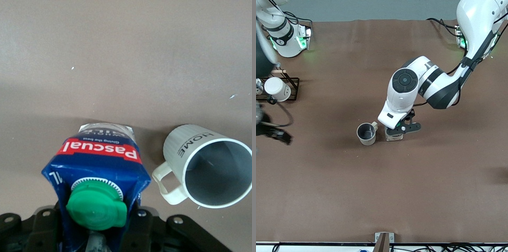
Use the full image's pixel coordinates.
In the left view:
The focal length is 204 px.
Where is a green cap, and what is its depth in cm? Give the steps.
Position in the image: (95, 205)
Opposite edges: (71, 194), (125, 219)
Apparent span = sqrt((125 - 71)**2 + (219 - 194)**2) = 60 px
True span ~ 3.3 cm
Distance = focal length * true span / apparent span = 204 * 3.3 / 60 = 11.2 cm
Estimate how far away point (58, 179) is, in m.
0.113
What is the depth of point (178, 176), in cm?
22.3
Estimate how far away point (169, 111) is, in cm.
29.1
